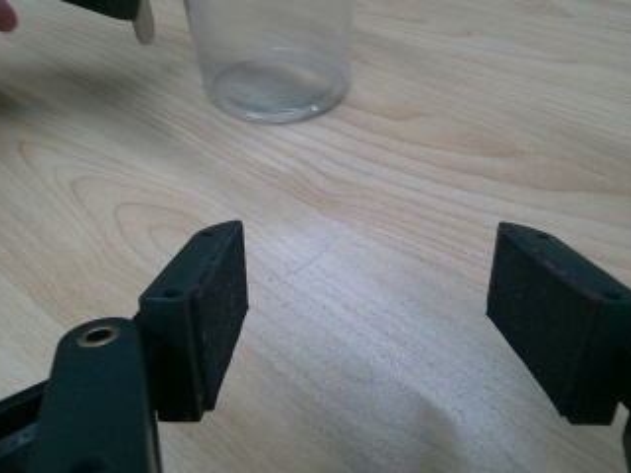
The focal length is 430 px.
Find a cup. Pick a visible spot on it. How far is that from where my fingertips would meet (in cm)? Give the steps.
Where the fingertips would meet: pixel (366, 261), depth ≈ 11.2 cm
Cup: pixel (273, 44), depth ≈ 18.1 cm
Forward = object depth − fingertip depth = 18.1 − 11.2 = 6.9 cm
Right of the fingertips ≈ -3.4 cm
Down from the fingertips ≈ -8.8 cm
Distance = √(forward² + right² + down²) = √(6.9² + (-3.4)² + (-8.8)²) = 11.7 cm
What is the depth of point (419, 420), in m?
0.122
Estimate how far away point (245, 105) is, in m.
0.211
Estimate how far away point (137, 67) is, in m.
0.251
